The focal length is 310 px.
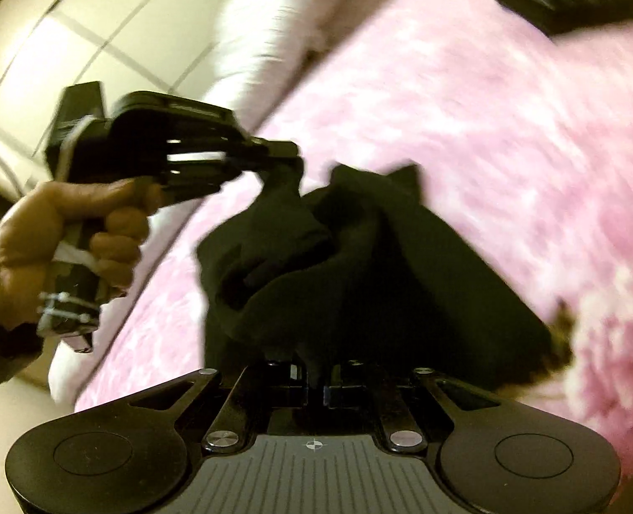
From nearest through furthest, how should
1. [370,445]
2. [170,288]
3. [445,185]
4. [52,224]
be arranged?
[370,445] < [52,224] < [445,185] < [170,288]

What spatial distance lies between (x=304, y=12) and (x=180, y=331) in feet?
2.309

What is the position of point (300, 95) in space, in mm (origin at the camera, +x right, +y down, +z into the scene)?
(-35, -348, 608)

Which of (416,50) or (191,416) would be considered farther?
(416,50)

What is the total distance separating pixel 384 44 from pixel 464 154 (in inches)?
14.71

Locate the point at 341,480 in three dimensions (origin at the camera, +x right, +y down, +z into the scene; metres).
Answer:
(0.004, 0.039, 0.044)

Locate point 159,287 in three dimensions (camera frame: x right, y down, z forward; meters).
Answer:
(-0.368, 0.068, 0.661)

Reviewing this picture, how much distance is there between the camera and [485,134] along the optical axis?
263mm

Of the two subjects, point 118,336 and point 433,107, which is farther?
point 118,336

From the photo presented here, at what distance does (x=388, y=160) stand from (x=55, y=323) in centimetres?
34.9

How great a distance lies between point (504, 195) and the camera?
0.732ft

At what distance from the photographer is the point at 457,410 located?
63 millimetres

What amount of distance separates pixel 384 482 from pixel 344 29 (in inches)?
31.82

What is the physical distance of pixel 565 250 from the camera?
16.9cm

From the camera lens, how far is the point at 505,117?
0.828 feet

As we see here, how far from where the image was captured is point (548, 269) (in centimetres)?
17.5

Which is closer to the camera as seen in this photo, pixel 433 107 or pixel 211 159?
pixel 211 159

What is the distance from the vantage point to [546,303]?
167mm

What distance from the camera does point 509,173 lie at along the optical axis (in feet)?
0.748

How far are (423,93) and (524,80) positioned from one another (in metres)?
0.141

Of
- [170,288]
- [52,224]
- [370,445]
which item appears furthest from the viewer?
[170,288]

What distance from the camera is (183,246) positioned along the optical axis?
0.650m

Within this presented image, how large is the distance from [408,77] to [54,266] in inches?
18.38
